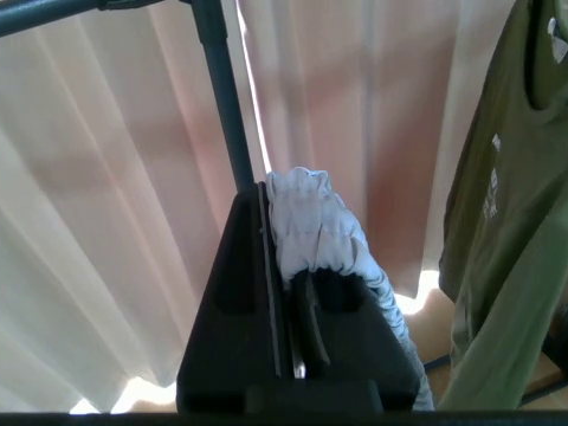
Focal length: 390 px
The point at (415, 27) nearer to the lens than the point at (105, 342)? Answer yes or no. Answer: Yes
I need the actual distance from the point at (333, 26) to the point at (447, 55), not the on-screen one. Measure in centimetres. Answer: 23.5 centimetres
Which of the two, the point at (333, 26) or the point at (94, 70), is further from the camera? Answer: The point at (333, 26)
Which is farther away in this picture, the point at (407, 226) or the point at (13, 271)? Answer: The point at (407, 226)
